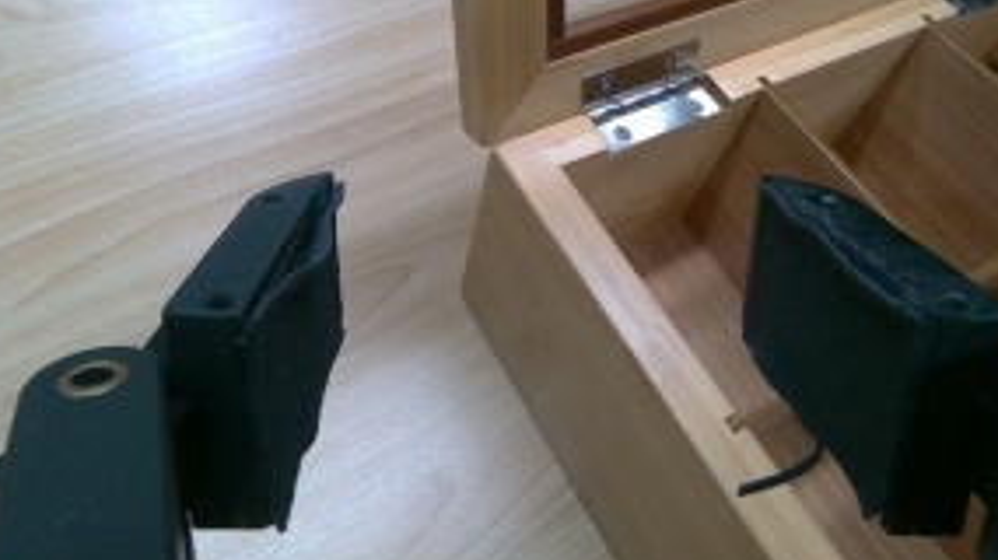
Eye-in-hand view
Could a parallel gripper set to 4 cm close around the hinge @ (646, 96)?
Yes.

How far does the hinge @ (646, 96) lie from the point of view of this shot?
Approx. 19 cm.

